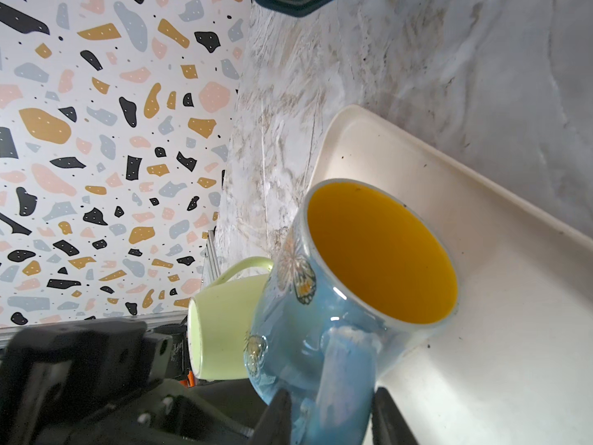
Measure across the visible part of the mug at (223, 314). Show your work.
Physical size ≈ 10.5 cm
Edge pixels: (208, 380), (235, 264)
Apparent size = √((235 - 208)² + (380 - 264)²) = 119 px
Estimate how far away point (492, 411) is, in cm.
13.0
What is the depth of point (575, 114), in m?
0.110
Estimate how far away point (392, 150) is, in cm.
18.7
